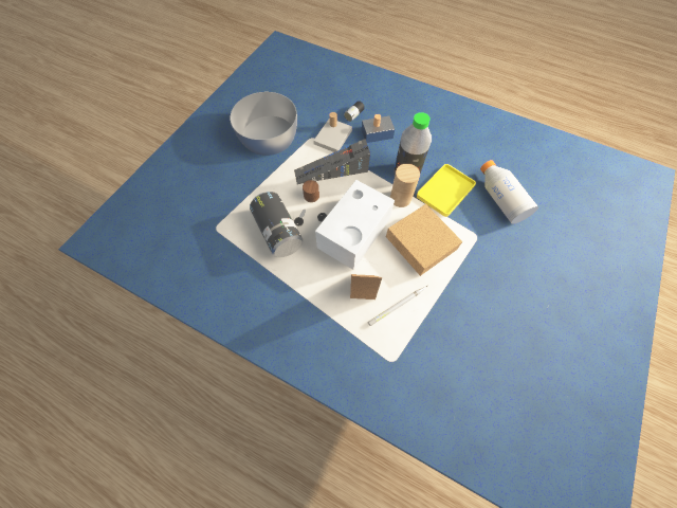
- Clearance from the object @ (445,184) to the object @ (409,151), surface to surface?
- 2.3 cm
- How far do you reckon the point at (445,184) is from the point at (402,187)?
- 14.2 cm
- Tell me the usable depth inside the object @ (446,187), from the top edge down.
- 0.9 cm
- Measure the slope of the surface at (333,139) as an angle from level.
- 0°
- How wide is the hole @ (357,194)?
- 2.3 cm
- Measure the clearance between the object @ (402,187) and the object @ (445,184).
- 1.2 cm
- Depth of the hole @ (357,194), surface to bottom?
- 1.4 cm
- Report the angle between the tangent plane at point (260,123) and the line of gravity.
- 88°
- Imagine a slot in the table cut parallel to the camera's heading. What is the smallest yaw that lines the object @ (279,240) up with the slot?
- 29°
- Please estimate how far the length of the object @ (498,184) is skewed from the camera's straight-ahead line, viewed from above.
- 23°
